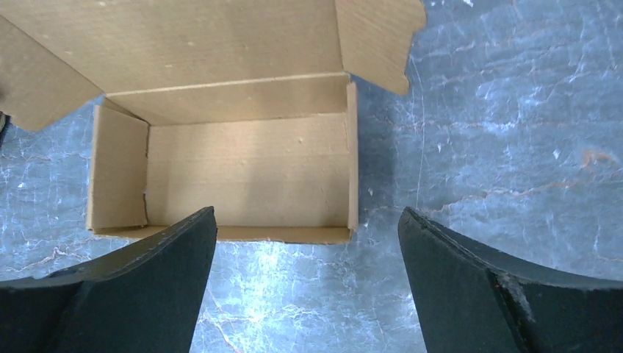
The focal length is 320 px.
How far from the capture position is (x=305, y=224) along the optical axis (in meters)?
0.239

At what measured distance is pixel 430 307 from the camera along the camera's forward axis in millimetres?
109

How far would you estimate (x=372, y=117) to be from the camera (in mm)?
239

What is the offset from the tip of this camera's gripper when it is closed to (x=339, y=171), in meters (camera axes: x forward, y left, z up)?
(0.089, -0.024, 0.021)

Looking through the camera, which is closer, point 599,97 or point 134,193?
point 599,97

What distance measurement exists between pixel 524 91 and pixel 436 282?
181 millimetres

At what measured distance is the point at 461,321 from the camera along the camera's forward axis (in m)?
0.087

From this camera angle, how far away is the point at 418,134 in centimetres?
23.0

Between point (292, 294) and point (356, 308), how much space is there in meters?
0.048

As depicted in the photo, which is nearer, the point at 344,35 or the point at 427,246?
the point at 427,246

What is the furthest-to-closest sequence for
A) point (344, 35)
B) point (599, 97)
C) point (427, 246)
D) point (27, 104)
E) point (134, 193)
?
point (134, 193), point (599, 97), point (27, 104), point (344, 35), point (427, 246)

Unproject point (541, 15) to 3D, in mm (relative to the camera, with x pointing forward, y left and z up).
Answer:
(221, -163, 114)

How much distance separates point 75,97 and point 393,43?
20.0cm

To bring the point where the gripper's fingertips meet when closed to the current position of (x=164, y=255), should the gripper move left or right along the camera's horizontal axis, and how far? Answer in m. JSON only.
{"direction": "left", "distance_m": 0.042}

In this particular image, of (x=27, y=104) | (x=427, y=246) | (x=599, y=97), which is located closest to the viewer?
(x=427, y=246)

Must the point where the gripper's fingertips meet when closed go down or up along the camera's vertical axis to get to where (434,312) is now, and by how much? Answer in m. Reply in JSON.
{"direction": "down", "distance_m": 0.029}

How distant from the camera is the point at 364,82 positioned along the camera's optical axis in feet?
0.802

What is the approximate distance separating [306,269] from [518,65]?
0.209m

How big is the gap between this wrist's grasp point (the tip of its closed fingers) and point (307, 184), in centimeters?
9.5

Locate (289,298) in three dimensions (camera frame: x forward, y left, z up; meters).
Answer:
(0.234, 0.015, -0.090)

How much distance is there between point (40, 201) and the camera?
0.302 m

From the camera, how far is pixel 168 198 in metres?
0.268

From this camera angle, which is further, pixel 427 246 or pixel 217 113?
pixel 217 113

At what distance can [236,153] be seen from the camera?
0.261 metres

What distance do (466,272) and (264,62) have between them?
15.4 centimetres

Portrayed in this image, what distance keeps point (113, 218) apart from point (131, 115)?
0.083 m

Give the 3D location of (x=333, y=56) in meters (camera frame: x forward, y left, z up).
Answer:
(0.180, -0.014, 0.069)
